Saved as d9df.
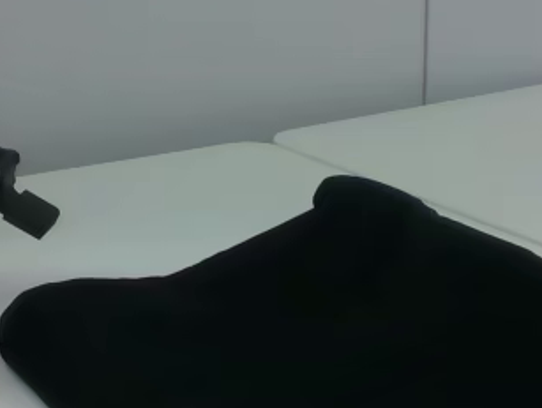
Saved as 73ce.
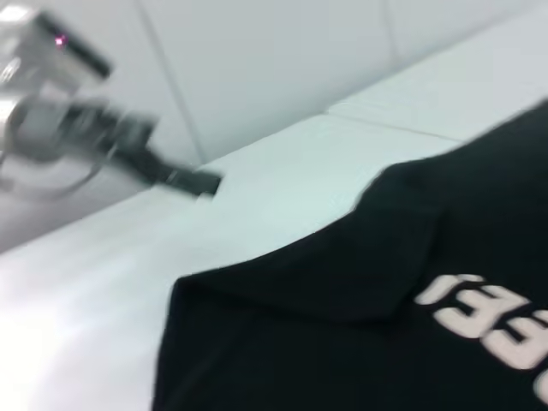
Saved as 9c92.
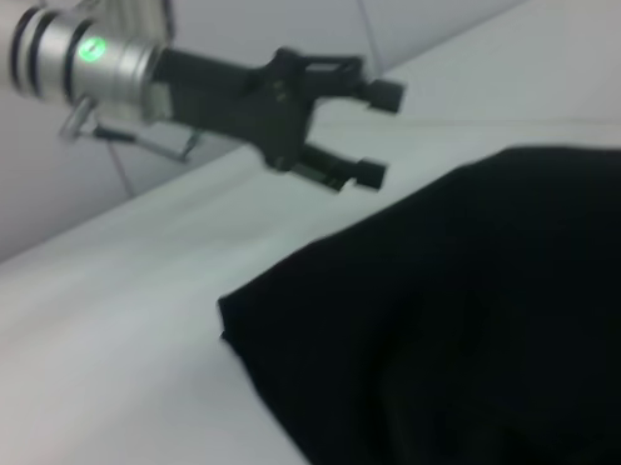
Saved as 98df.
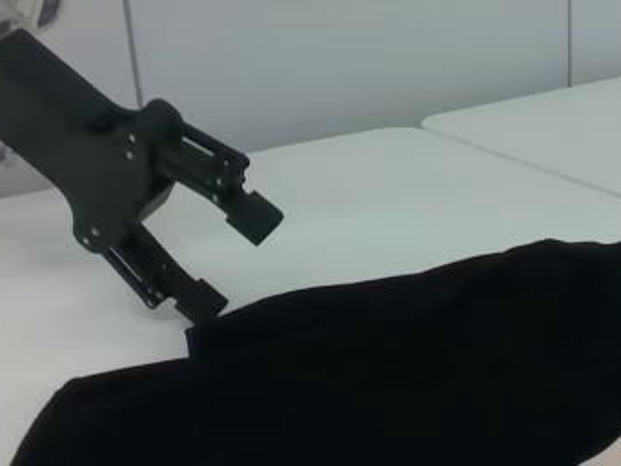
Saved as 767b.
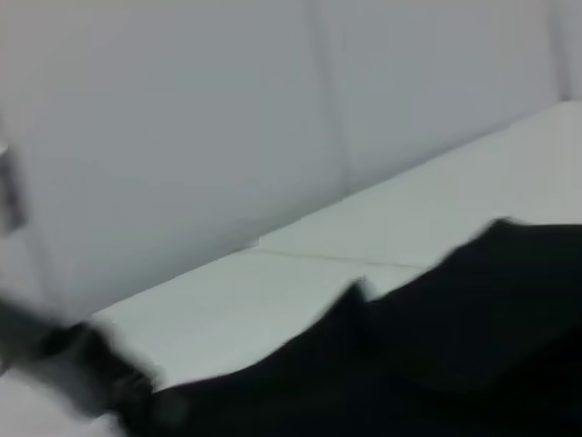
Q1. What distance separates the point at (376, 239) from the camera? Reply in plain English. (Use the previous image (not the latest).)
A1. Somewhere near 62.6 cm.

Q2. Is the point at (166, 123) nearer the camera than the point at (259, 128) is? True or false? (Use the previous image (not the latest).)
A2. True

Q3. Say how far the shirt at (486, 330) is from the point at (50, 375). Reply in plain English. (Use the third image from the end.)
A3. Around 27.2 cm, point to point.

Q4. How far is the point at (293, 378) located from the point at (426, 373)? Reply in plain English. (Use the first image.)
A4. Straight line: 5.4 cm.

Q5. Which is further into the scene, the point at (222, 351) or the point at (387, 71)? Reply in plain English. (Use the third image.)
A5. That's the point at (387, 71).

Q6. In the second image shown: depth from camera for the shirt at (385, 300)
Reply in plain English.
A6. Its depth is about 38.1 cm.

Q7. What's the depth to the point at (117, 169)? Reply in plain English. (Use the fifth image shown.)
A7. Roughly 82.6 cm.

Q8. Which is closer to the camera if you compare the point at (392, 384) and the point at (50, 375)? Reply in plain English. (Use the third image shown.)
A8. The point at (392, 384) is closer to the camera.

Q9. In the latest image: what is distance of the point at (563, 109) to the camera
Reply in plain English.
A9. Depth: 121.9 cm.

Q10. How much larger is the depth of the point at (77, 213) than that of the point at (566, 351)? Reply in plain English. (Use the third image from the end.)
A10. Roughly 51.5 cm farther from the camera.

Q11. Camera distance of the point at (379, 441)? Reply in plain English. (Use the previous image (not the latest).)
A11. I'd say 40.7 cm.

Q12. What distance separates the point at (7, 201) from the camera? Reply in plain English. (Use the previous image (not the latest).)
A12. I'd say 75.3 cm.

